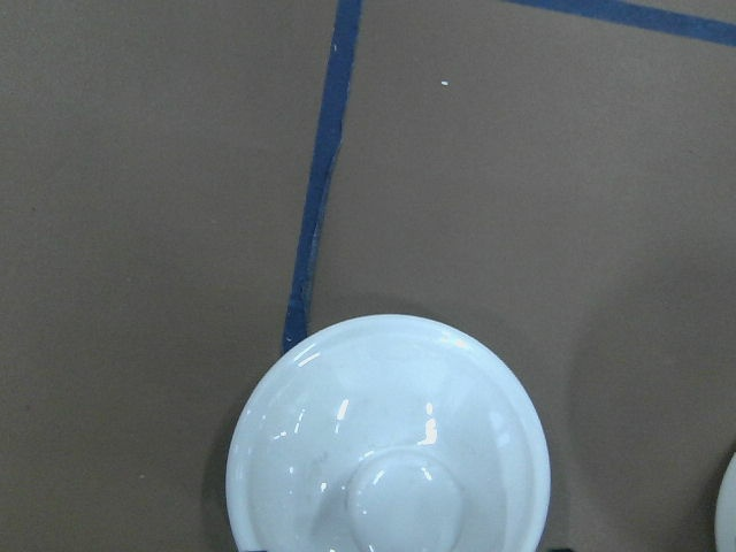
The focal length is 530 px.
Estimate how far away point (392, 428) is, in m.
0.187
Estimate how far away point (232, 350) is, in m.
0.197
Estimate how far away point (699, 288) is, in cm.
21.0
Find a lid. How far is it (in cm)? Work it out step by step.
Location: (389, 436)
Edge pixels: (235, 433), (542, 433)
Span in the image = 542 − 235 = 307 px
True span ≈ 10.8 cm
Depth = focal length × true span ÷ span in the image = 530 × 10.8 ÷ 307 = 18.6 cm
